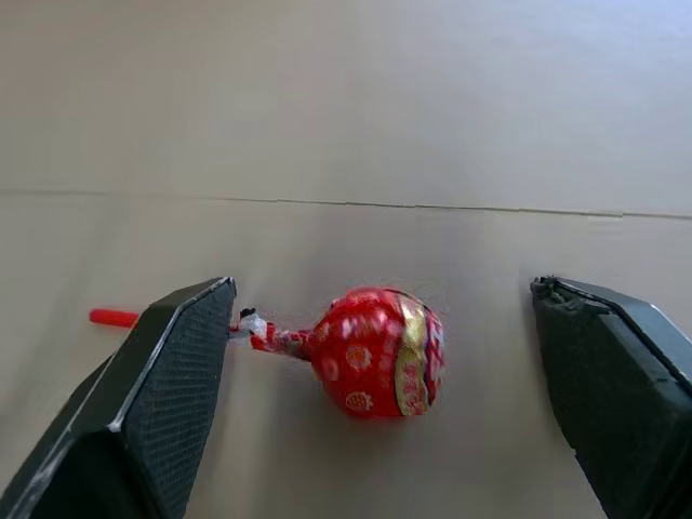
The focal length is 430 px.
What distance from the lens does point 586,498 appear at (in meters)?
0.08

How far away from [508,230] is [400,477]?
0.07m

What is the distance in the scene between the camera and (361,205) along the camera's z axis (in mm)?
124

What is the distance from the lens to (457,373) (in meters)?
0.10

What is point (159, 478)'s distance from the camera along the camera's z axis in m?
0.06

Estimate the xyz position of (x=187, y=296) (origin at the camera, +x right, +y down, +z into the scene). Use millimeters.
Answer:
(-29, 7, 79)

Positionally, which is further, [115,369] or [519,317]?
[519,317]

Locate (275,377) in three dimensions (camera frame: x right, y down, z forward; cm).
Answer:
(-1.5, 2.8, 9.8)

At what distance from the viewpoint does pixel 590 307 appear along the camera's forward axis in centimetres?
7.4

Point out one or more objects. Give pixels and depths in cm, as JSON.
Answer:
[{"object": "red lollipop", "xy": [375, 348], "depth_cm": 8.2}]

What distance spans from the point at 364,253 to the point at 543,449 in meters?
0.06

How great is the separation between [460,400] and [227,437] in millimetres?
51

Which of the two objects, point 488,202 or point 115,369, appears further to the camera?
point 488,202

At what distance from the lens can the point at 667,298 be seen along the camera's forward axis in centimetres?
9.9

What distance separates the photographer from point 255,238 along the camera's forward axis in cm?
12.1

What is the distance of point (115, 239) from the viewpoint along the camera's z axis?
126 millimetres

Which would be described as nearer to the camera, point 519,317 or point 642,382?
point 642,382
